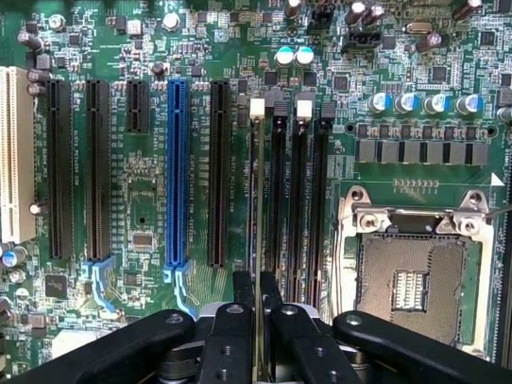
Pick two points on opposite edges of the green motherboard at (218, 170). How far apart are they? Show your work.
Physical size ≈ 23.7 cm
Edge pixels: (34, 177), (510, 161)
Size in the image = √((510 - 34)² + (177 - 161)²) = 476 px
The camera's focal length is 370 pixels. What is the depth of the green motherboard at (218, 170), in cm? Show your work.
Distance = focal length · physical size / size in the image = 370 · 23.7 / 476 = 18.4 cm
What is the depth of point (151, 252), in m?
0.193
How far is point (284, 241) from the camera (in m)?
0.185
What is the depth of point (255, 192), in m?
0.184
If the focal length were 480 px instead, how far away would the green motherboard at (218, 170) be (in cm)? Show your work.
Distance = focal length · physical size / size in the image = 480 · 23.7 / 476 = 23.9 cm
